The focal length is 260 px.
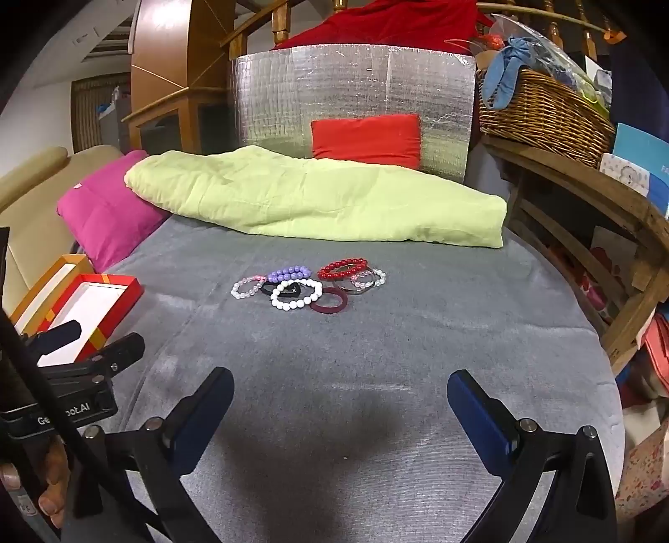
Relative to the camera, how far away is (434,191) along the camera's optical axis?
0.45 m

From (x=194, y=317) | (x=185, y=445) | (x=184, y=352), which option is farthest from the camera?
(x=194, y=317)

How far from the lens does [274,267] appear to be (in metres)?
0.40

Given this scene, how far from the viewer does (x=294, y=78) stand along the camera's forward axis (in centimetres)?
73.3

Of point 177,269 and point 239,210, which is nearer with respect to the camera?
point 177,269

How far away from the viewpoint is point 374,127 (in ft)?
2.56

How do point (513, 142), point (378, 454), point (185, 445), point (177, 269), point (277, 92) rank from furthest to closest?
point (277, 92) > point (513, 142) > point (177, 269) > point (378, 454) > point (185, 445)

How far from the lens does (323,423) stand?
0.20 meters

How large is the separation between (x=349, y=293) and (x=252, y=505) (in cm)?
27.6

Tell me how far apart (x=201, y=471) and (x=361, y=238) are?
0.43 metres

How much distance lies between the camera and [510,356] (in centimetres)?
25.5

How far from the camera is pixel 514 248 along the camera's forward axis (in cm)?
44.8

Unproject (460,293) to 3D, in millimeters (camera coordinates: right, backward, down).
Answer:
(179, -349, -2)

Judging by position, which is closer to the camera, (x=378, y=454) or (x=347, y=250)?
(x=378, y=454)

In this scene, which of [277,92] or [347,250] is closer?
[347,250]

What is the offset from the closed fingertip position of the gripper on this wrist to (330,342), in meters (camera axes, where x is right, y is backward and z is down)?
(-0.011, -0.149, 0.016)

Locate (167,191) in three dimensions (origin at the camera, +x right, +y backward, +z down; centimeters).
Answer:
(-38.5, -44.9, -23.3)

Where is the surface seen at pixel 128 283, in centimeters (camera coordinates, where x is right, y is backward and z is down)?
(-36.5, -33.4, -1.9)

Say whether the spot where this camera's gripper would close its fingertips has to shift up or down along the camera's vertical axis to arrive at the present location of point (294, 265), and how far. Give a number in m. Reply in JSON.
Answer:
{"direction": "up", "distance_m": 0.083}

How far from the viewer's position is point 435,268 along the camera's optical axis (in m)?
0.40

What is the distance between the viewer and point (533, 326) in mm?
291

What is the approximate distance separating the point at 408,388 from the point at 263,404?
0.14 meters

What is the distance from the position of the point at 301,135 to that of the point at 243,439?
105.3cm

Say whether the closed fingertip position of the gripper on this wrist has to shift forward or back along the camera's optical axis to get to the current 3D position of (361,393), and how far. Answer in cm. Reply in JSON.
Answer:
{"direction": "forward", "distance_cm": 9.9}

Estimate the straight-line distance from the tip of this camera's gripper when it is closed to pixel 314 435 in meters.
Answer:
0.11

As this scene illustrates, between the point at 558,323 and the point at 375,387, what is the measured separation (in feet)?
1.04

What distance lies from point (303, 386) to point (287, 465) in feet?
0.26
